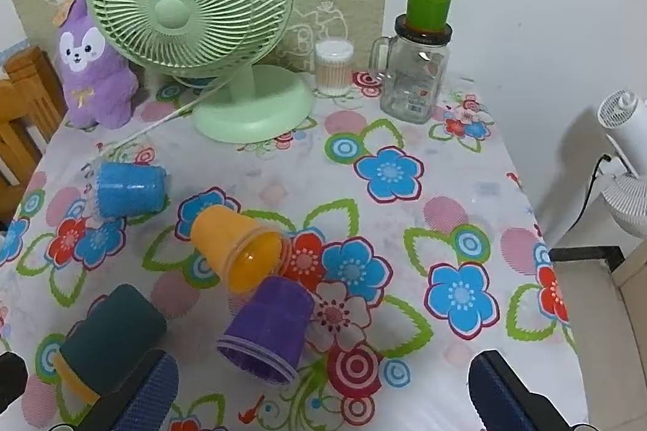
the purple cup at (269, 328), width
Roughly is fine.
6 cm.
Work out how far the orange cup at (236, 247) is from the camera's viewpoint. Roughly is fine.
31 cm.
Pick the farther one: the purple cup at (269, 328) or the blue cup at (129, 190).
The blue cup.
